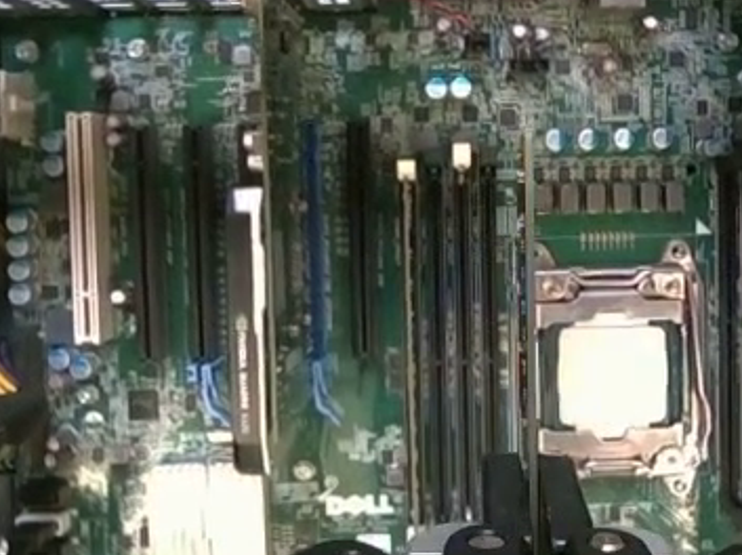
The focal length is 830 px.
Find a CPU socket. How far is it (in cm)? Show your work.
Location: (619, 341)
Opposite edges: (616, 270), (624, 474)
Size in the image = sqrt((624 - 616)**2 + (474 - 270)**2) = 204 px
True size ~ 8.1 cm
Distance from the camera = focal length * true size / size in the image = 830 * 8.1 / 204 = 33.0 cm
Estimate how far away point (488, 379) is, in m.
0.32
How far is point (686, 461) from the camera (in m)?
0.33
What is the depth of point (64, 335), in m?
0.31
